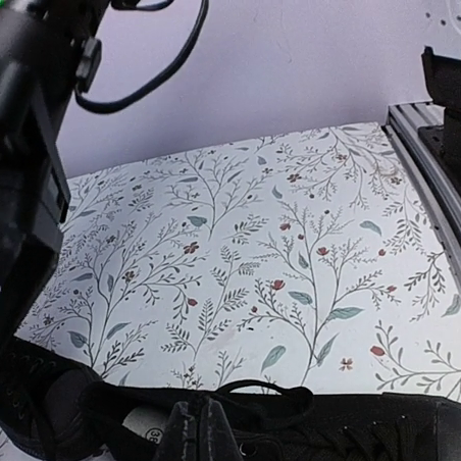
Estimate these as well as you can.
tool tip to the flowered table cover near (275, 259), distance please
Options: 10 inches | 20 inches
10 inches
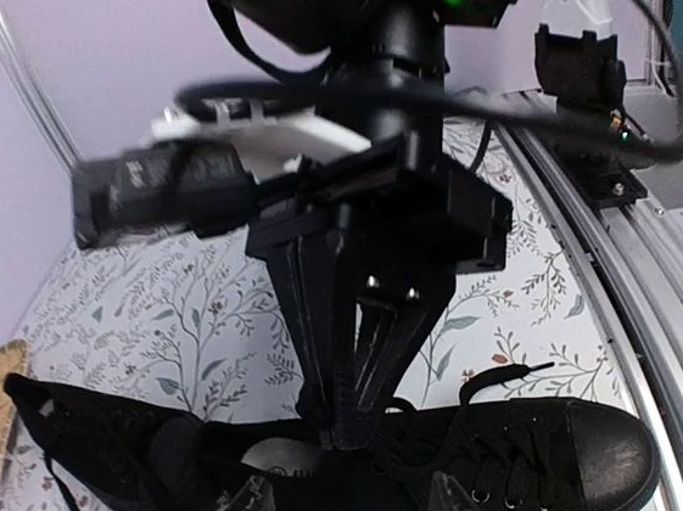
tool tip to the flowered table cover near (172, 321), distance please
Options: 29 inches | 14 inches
14 inches
